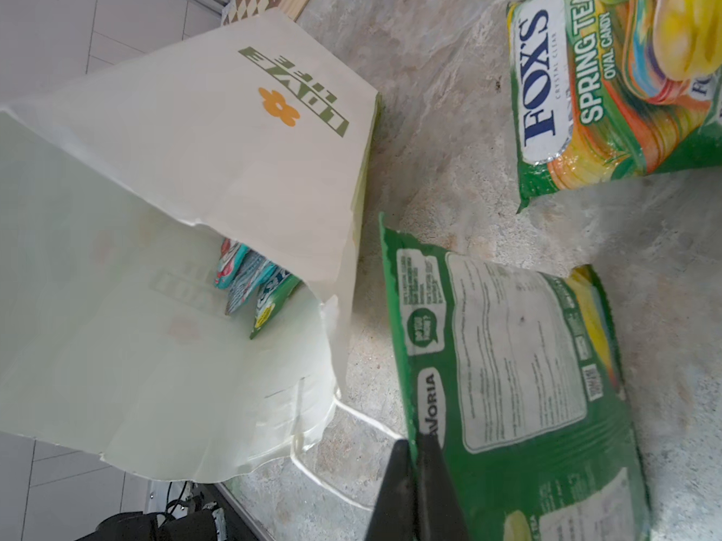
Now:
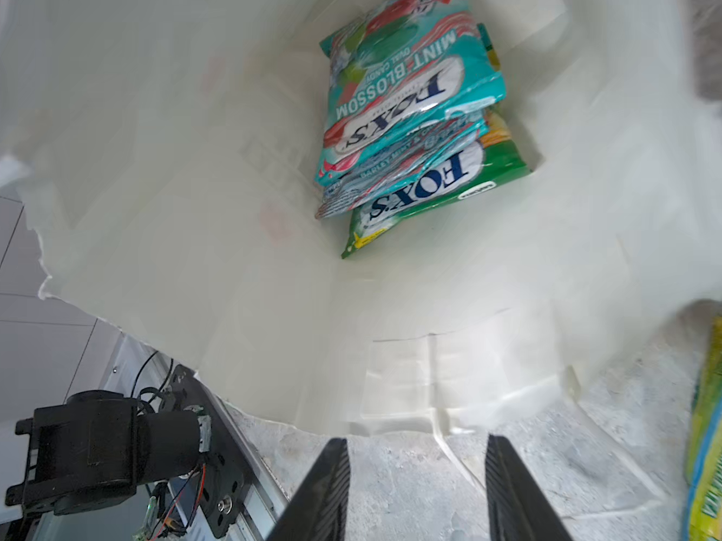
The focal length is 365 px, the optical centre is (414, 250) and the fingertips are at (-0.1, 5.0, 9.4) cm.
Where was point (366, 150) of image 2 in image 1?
[237, 255]
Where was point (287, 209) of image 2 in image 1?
[195, 315]
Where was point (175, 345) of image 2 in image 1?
[88, 441]
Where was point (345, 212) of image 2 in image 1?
[244, 303]
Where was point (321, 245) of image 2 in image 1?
[230, 333]
